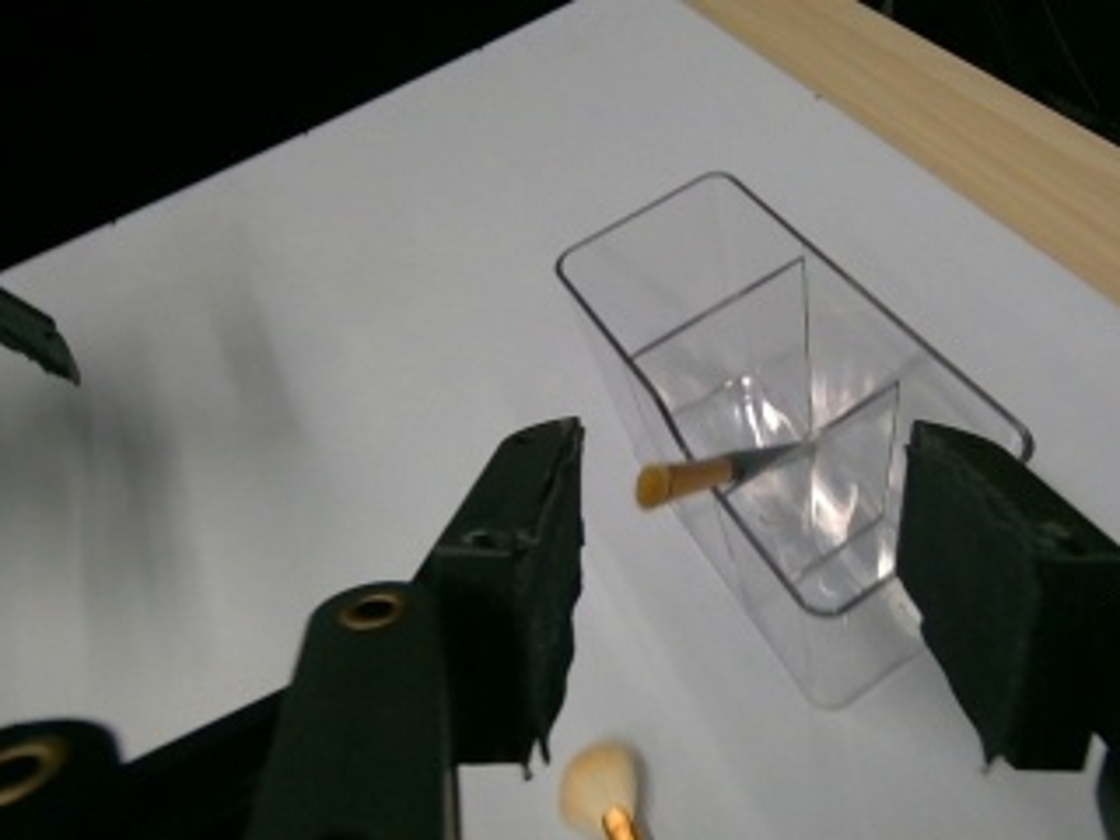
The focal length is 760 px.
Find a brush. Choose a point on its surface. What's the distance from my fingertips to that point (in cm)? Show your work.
Where the fingertips would meet: at (727, 464), depth ~ 11.2 cm
Brush: at (600, 782), depth ~ 22.8 cm
Forward = object depth - fingertip depth = 22.8 - 11.2 = 11.6 cm
Right of the fingertips ~ -2.9 cm
Down from the fingertips ~ 10.2 cm
Distance = sqrt(forward**2 + right**2 + down**2) = sqrt(11.6**2 + (-2.9)**2 + 10.2**2) = 15.7 cm
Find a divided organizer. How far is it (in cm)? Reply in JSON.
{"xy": [754, 351], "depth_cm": 22.9}
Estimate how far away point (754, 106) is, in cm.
41.5
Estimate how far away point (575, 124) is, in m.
0.437
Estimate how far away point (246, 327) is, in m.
0.390
